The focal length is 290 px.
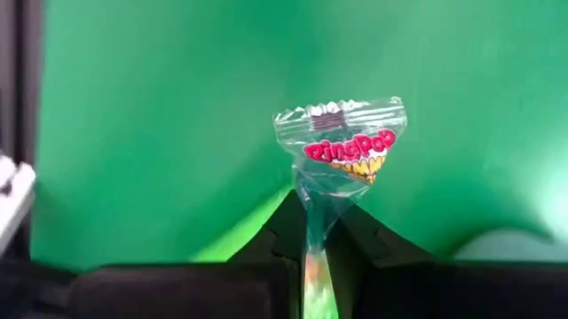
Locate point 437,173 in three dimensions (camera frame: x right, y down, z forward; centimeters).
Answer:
(9.6, 0.9, 17.9)

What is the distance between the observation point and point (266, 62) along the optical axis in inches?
5.61

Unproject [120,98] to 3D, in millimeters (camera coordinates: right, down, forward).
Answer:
(-88, -33, 155)

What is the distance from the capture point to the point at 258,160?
0.177 meters

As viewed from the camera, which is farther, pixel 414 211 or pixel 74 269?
pixel 74 269

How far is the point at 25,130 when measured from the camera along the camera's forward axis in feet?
0.552

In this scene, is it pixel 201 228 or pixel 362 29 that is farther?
pixel 201 228

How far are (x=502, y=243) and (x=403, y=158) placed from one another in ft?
0.340

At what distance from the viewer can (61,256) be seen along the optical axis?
237mm

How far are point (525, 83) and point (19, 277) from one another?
0.372 metres

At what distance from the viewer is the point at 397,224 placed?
0.206m

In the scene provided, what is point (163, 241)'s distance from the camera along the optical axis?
8.79 inches

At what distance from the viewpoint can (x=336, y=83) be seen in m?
0.148

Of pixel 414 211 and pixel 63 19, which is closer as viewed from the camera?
pixel 63 19

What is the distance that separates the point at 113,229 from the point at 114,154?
7.3 cm

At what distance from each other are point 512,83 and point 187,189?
19.4 centimetres

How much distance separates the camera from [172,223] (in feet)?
0.692
